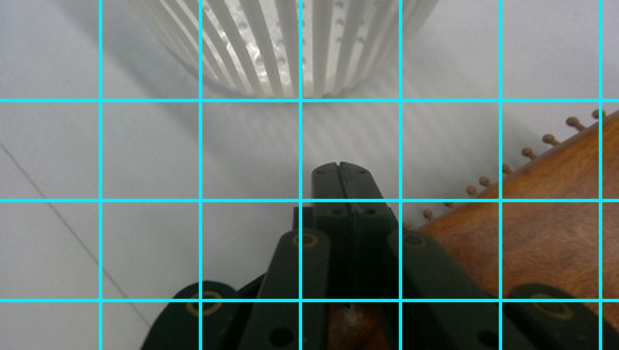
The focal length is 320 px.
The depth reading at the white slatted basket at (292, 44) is 8.4 cm.
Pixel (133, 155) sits 13.3 cm from the camera.
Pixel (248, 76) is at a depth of 10.3 cm.
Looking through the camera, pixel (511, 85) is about 12.9 cm away.
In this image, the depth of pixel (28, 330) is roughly 12.7 cm.
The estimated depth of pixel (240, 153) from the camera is 13.1 cm.
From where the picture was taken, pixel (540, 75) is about 12.9 cm away.
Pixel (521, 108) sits 12.7 cm from the camera.
